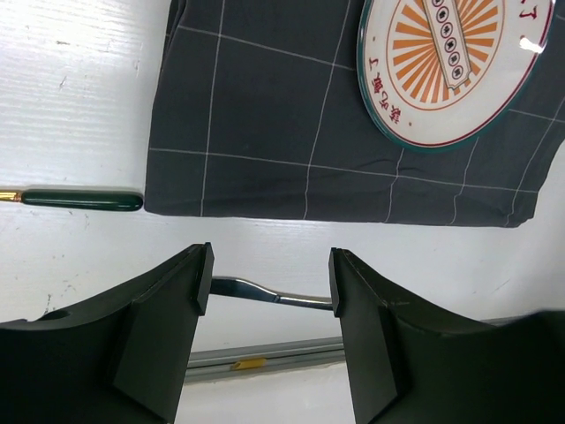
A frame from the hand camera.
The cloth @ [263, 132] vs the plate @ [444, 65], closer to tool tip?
The cloth
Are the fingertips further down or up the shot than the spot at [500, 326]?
Up
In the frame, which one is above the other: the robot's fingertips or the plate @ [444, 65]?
The plate @ [444, 65]
